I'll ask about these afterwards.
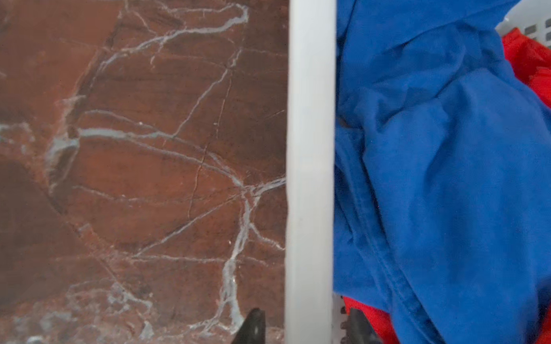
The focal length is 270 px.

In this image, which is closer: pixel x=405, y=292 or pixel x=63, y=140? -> pixel x=405, y=292
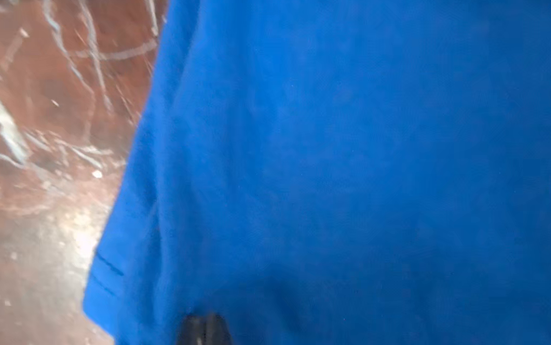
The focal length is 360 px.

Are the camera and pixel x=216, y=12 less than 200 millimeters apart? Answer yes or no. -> Yes
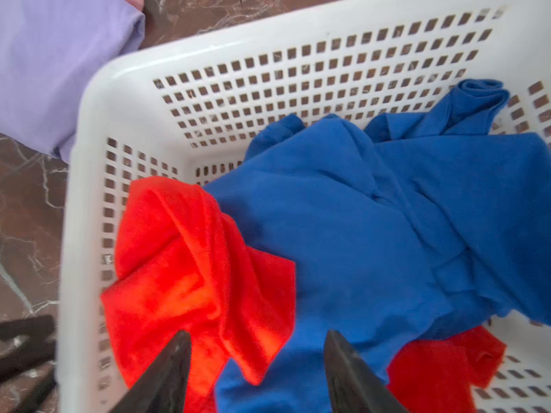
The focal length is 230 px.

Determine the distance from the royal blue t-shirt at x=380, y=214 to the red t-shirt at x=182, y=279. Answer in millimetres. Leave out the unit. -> 136
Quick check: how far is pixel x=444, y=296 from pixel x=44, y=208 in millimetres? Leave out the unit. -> 414
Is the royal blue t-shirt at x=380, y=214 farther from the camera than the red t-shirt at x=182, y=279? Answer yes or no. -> Yes
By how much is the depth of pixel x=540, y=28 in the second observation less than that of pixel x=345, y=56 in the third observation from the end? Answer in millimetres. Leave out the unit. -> 47
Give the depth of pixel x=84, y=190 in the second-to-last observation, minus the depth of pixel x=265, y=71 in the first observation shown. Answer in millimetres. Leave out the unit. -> -58
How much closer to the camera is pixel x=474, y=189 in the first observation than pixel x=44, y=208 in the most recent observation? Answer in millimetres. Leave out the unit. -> 143
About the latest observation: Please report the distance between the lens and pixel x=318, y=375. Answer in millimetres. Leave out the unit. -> 137
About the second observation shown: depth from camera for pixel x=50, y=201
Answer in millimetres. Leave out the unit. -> 120
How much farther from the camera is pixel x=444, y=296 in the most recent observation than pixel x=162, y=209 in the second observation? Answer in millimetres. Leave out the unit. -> 59
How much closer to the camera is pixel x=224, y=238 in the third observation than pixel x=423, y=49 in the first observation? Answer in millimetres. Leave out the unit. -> 40
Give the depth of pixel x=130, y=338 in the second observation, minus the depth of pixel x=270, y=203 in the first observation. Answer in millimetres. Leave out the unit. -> -64
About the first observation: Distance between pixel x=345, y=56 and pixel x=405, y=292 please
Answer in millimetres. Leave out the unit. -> 126
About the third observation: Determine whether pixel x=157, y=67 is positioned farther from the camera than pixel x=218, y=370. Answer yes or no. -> Yes
